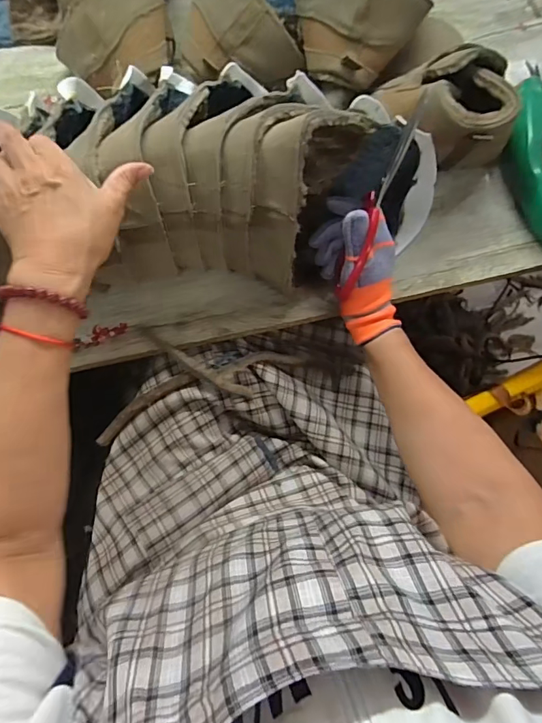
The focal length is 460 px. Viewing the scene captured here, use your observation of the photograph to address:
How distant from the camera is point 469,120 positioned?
475 mm

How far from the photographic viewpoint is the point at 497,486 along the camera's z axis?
382mm

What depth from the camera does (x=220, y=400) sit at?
1.647ft

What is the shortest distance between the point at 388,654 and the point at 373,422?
1.145 feet

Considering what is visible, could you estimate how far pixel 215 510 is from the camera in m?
0.475

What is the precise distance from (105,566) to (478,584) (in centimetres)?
33.2

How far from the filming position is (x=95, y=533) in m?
0.468

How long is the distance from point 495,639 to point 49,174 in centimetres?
39.2

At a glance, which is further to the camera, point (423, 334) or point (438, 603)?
point (423, 334)

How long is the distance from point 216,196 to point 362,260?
0.488ft

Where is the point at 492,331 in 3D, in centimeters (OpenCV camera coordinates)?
(50.0, -7.0, 108.5)

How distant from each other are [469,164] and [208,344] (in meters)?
0.380

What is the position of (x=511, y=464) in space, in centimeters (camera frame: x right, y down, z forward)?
(19.7, 8.4, 39.7)

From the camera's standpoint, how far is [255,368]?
20.47 inches

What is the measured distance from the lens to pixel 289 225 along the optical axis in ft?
1.393

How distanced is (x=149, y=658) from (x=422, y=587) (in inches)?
5.84

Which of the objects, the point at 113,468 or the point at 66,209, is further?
the point at 113,468

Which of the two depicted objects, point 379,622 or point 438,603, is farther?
point 438,603

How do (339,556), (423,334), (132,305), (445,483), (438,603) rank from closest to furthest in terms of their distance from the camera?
1. (438,603)
2. (339,556)
3. (445,483)
4. (132,305)
5. (423,334)

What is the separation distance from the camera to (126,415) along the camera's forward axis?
0.490 metres

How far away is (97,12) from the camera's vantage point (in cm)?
49.9

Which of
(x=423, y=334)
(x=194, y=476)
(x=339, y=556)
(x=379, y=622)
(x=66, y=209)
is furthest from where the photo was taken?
(x=423, y=334)

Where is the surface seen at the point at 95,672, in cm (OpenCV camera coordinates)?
(-9.8, 17.1, 25.2)
